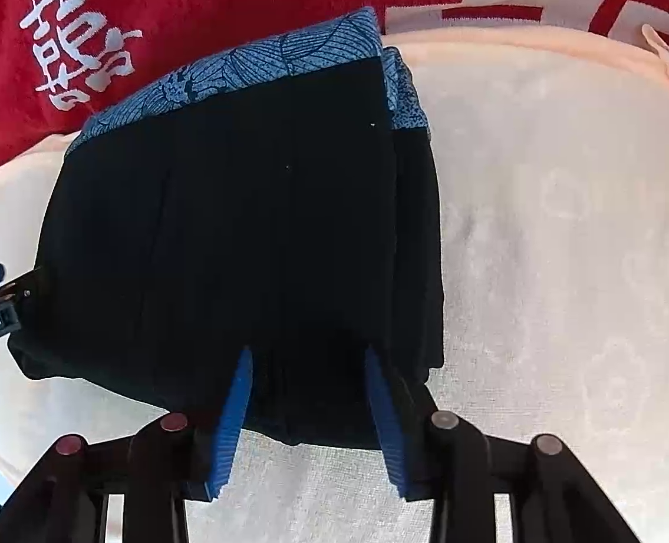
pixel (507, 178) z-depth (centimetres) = 17
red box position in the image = Not in frame
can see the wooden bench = No
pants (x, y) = (227, 225)
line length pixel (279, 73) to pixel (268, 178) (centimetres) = 6
